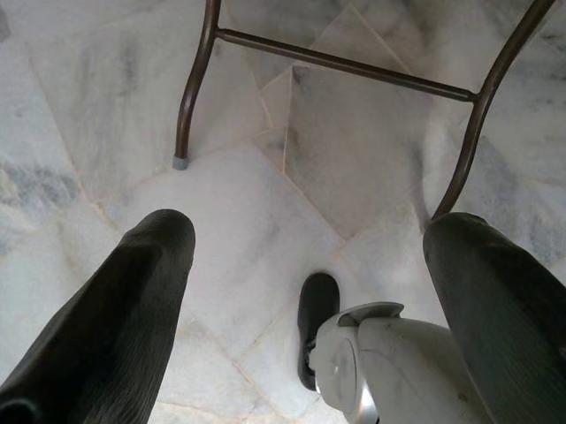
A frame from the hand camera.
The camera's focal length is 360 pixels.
### Let me know the depth of the floor at pixel column 354, row 149.
64.2 centimetres

### How far apart, point to point, are the point at column 183, row 152 and the point at column 370, row 211?
33.6 centimetres

### So how far away from us is the point at column 183, row 152 in this picture?
60.3 centimetres

### Using depth, how far is the floor at pixel column 354, row 149 from the point at column 134, row 268?
60.4 centimetres

### In three-dimensional space, how far apart are the point at column 91, row 280 and the point at column 56, row 229?
66.7 centimetres

### Not the pixel distance, the real one: how far is the point at column 46, row 28 from the point at column 251, row 372?
72.5 centimetres

